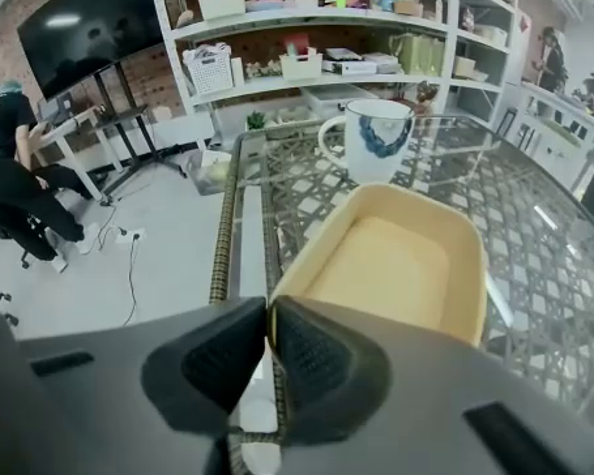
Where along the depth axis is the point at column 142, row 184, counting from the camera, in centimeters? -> 138.4 centimeters
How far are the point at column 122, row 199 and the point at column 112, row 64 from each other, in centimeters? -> 109.1 centimeters
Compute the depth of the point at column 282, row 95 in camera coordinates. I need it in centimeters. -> 154.1 centimeters
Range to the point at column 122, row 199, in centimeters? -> 128.2 centimeters
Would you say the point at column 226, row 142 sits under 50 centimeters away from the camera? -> nope
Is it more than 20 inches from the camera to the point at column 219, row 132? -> yep
